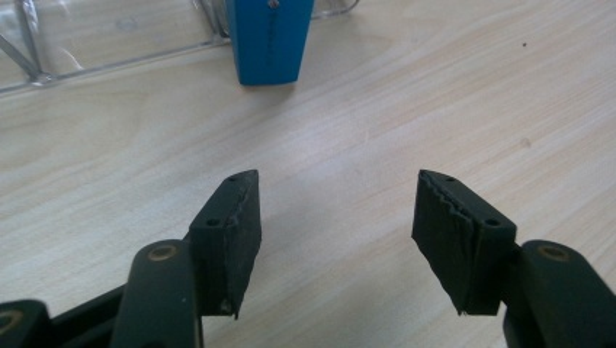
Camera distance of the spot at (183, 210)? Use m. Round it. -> 0.13
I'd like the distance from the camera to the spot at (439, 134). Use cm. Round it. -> 17
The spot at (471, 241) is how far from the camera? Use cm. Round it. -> 7
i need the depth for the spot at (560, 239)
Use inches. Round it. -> 6
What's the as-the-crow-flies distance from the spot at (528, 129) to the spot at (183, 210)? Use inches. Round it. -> 7
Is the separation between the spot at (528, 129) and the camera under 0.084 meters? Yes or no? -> No
